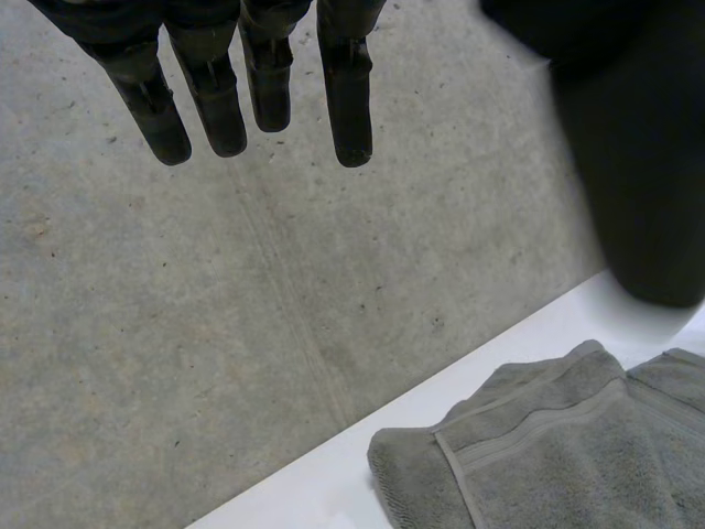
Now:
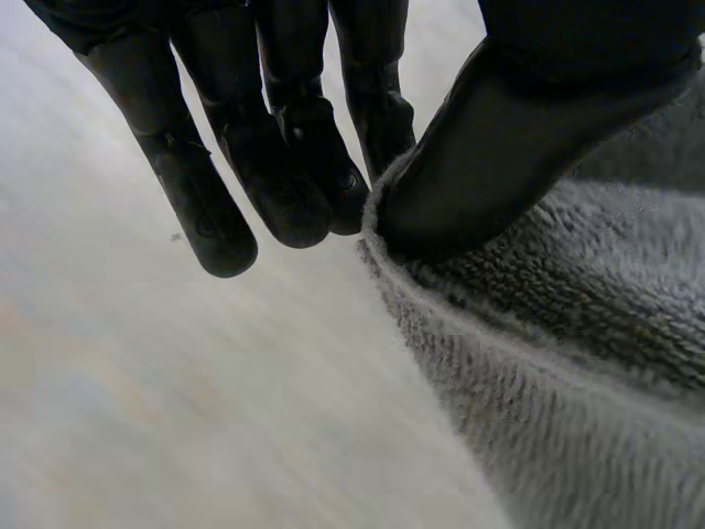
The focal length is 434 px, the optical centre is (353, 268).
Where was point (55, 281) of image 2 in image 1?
out of view
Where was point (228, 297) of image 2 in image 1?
[102, 175]
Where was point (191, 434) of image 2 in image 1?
[21, 278]
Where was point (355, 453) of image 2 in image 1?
[166, 344]
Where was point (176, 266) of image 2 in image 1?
[62, 129]
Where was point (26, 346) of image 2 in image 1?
out of view
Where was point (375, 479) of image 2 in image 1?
[175, 371]
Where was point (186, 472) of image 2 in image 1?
[5, 308]
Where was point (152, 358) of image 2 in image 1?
[8, 201]
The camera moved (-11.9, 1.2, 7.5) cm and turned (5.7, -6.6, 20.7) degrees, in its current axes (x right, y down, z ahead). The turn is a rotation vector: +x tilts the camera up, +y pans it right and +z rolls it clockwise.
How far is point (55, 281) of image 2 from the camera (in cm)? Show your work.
Match in image 1: out of view, so can't triangulate
Estimated depth ~ 47.0 cm
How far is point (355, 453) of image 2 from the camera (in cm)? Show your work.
Match in image 1: (166, 344)
Lens distortion: small
Without the rotation = (166, 344) rotated by (-5.7, 6.6, -20.7) degrees = (263, 437)
Parallax in x = 263 - 355 = -92 px
Pixels from centre = 263 - 353 = -90 px
Depth = (focal length * move right - pixels from centre * move ahead) / parallax = (434 * (-11.9) - (-90) * 7.5) / (-92) = (-5164.6 - (-675)) / (-92) = -4489.6 / (-92) = 48.8 cm
